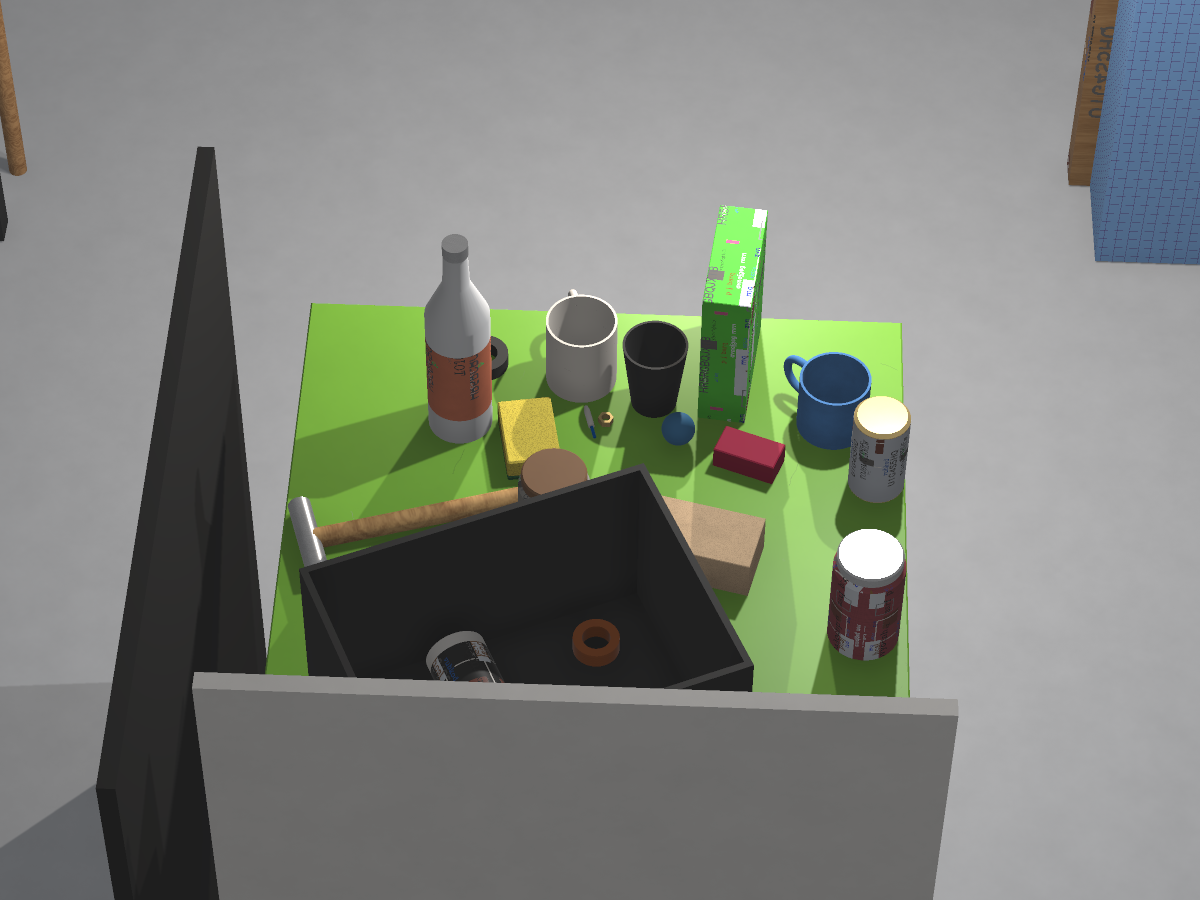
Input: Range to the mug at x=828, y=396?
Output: 4.31 m
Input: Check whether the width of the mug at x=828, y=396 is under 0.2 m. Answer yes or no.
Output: yes
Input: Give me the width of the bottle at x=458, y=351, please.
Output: 0.07 m
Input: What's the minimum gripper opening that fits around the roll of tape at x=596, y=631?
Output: 0.05 m
